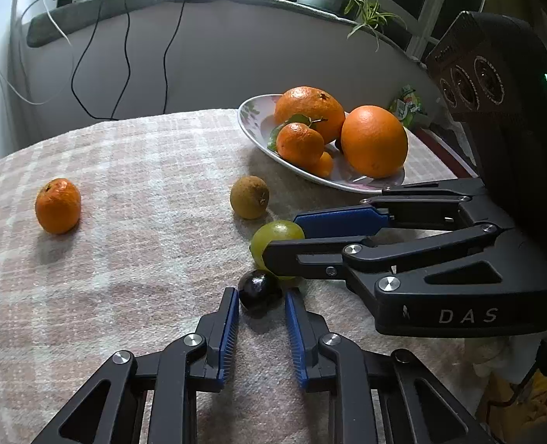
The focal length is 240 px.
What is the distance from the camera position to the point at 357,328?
0.130 m

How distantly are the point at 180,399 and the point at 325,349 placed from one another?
1.99 inches

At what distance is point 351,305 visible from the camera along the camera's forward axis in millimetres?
141

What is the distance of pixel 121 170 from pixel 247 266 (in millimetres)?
138

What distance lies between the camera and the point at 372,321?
13.5 centimetres

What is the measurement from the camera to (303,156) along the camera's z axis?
174 millimetres

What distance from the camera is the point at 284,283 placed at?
0.465ft

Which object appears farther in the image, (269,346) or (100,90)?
(100,90)

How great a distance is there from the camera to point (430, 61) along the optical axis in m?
0.090

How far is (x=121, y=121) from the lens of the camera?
0.734 ft

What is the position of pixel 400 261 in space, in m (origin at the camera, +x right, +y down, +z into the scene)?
(0.045, 0.013, 0.075)

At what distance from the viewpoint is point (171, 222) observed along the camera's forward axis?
0.153 m

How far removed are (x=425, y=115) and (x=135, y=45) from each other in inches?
39.37

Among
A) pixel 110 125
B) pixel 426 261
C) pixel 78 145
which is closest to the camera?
pixel 426 261

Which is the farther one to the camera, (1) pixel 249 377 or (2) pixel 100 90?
(2) pixel 100 90

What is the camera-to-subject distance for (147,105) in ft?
1.484

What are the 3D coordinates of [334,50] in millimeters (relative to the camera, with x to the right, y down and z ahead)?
(182, -494, 544)

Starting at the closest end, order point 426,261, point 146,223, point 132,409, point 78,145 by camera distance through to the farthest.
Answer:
point 132,409 → point 426,261 → point 146,223 → point 78,145

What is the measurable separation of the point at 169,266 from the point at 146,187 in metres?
0.075

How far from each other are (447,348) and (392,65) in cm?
89.1

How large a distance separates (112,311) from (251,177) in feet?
0.408

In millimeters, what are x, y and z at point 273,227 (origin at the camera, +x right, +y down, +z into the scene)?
(0, 3, 136)

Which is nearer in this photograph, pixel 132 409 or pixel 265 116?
pixel 132 409
